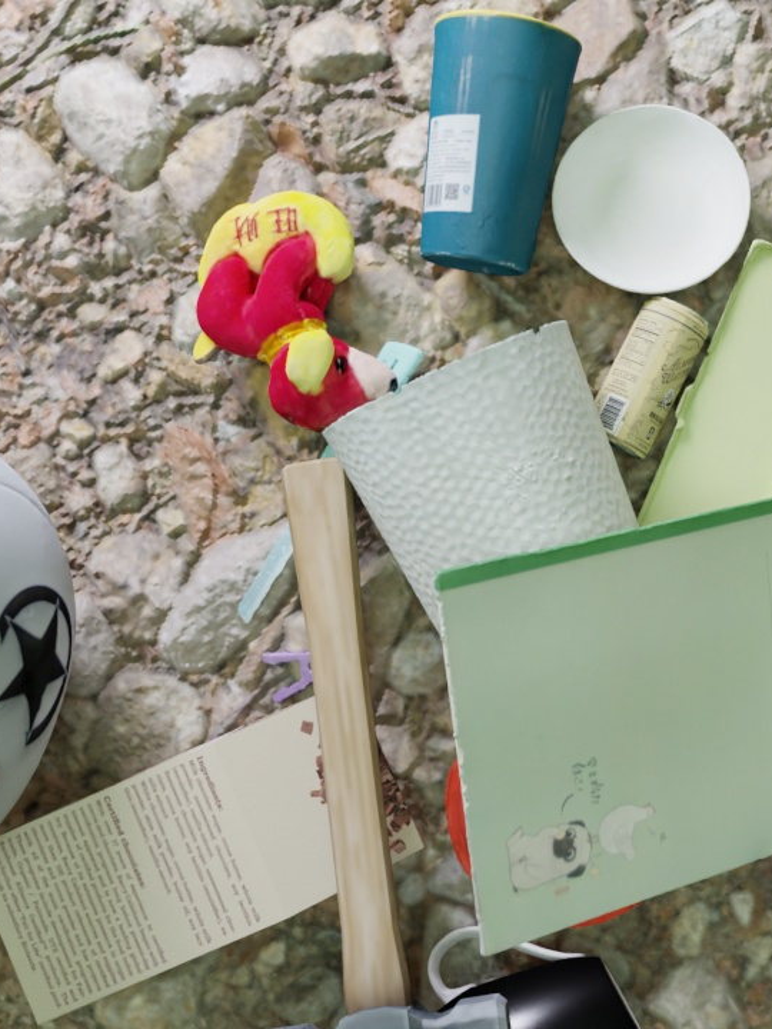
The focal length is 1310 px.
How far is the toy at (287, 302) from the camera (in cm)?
69.6
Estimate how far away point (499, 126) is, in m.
0.648
